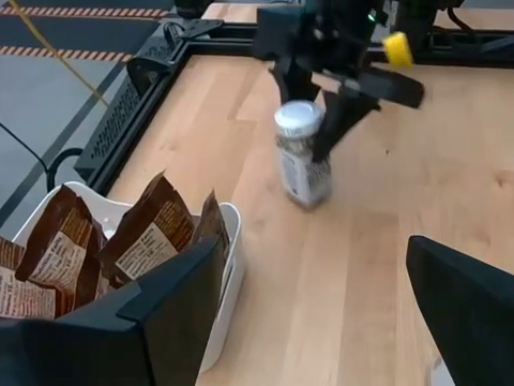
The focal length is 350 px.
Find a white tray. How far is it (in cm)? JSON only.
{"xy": [108, 209], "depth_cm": 35.7}
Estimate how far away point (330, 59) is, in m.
0.305
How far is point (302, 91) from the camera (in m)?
0.354
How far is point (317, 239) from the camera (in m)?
0.368
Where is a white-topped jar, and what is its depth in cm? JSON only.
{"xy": [298, 117], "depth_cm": 32.8}
